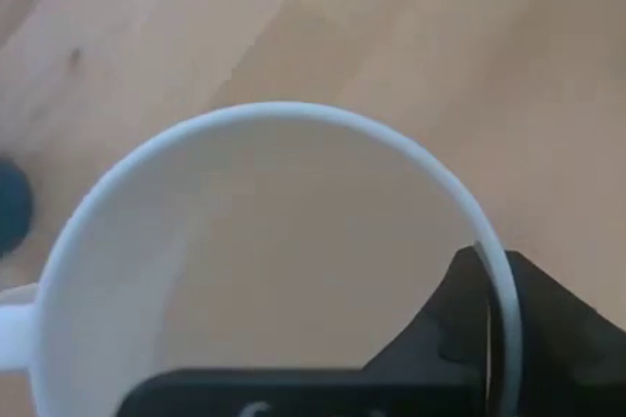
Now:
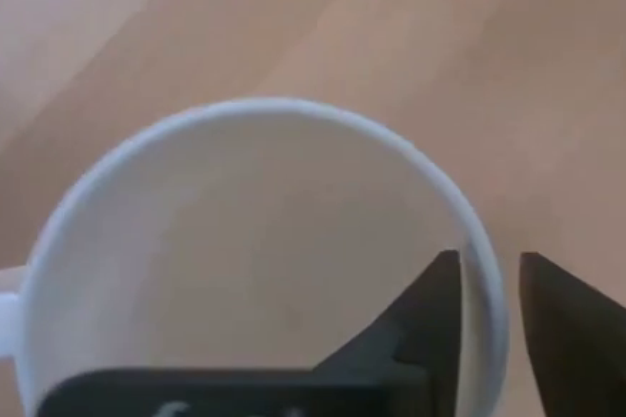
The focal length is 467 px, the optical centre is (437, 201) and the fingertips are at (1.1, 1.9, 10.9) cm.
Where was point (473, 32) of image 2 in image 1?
[486, 53]
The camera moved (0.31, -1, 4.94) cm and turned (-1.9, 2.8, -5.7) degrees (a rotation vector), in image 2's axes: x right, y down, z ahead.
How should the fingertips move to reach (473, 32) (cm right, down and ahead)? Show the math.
Same point in image 1: (486, 53)
Lens distortion: small, but the parallax is too slight for a reliable depth
Estimated depth ~ 17.5 cm
Right of the camera = (x - centre x) * depth / focal length = (473 - 437) * 17.5 / 467 = 1.3 cm
Down from the camera = (y - centre y) * depth / focal length = (32 - 201) * 17.5 / 467 = -6.3 cm
Offset = (right, down, depth) - fingertips = (1.3, -6.3, 17.5) - (1.1, 1.9, 10.9) = (0.2, -8.2, 6.6) cm
Between the fingers? no
